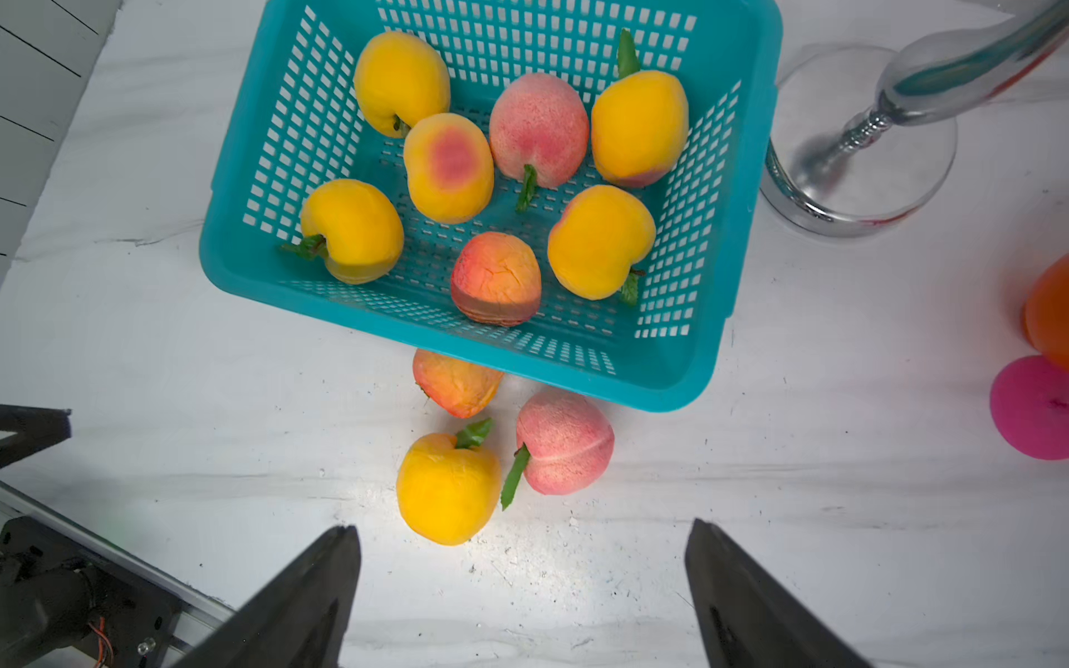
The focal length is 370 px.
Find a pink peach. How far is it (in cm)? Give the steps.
Pixel: (563, 443)
Edges: (526, 446), (613, 430)
Size in pixels = √((613 - 526)² + (446 - 430)²) = 88 px
Actual size ≈ 6.5 cm
Depth = focal length · actual size / size in pixels = 370 · 6.5 / 88 = 27.3 cm
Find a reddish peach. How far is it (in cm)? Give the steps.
Pixel: (457, 382)
Edges: (414, 376), (492, 398)
Size in pixels = √((492 - 414)² + (398 - 376)²) = 81 px
Actual size ≈ 6.3 cm
Depth = focal length · actual size / size in pixels = 370 · 6.3 / 81 = 28.8 cm
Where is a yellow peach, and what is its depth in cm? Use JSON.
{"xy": [449, 488], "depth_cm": 26.8}
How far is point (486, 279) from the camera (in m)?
0.275
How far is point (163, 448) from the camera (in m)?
0.360
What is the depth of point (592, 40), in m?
0.286
